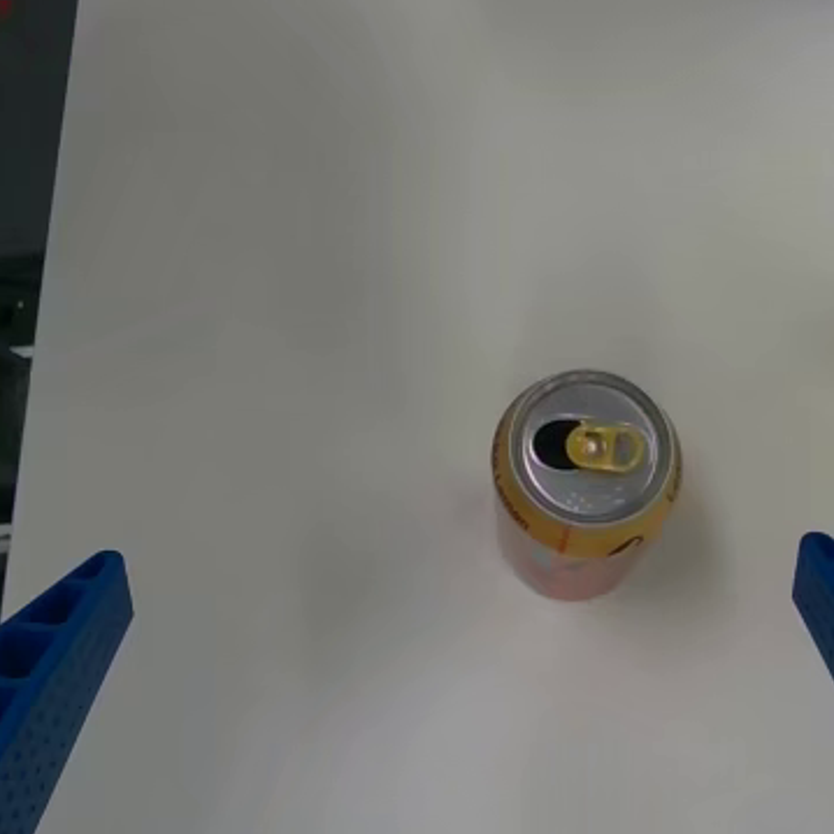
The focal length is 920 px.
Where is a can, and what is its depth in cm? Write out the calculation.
Position in the image: (579, 479)
Endpoints: (495, 484), (679, 484)
Span in the image = 679 - 495 = 184 px
True span ~ 6.1 cm
Distance from the camera = focal length * true span / span in the image = 920 * 6.1 / 184 = 30.5 cm
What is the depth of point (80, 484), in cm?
41.8
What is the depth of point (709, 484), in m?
0.420
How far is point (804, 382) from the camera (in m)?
0.442
